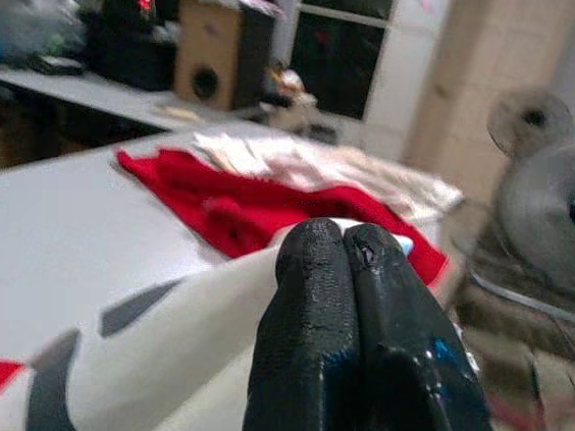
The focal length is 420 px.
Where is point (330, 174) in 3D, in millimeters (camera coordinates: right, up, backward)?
(78, 72, -725)

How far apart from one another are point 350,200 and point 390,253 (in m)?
0.584

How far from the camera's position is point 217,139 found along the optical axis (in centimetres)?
99.8

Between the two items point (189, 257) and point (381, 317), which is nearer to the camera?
point (381, 317)

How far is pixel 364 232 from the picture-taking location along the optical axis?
0.087 metres

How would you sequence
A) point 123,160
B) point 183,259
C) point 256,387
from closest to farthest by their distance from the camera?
point 256,387 → point 183,259 → point 123,160

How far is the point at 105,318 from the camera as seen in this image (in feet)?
0.532

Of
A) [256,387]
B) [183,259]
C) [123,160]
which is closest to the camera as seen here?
[256,387]

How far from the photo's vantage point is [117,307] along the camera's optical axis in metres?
0.164

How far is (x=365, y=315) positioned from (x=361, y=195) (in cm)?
62.7

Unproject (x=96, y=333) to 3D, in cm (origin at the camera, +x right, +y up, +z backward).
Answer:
(-7.2, -4.5, -15.9)

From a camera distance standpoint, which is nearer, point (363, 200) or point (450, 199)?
point (363, 200)

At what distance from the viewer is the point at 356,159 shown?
3.167 ft

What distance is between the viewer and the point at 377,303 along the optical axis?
0.065m

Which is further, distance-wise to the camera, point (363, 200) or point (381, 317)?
point (363, 200)

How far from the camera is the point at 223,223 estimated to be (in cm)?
59.2

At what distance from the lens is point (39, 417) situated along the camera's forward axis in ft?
0.499

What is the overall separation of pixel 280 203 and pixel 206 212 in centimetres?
12.7

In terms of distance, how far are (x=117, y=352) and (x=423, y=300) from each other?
122mm

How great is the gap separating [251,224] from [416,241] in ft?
0.906

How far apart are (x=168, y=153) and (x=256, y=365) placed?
2.650 feet

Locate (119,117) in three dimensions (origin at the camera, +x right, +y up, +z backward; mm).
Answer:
(-423, 248, -1054)

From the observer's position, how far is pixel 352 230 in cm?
9.0
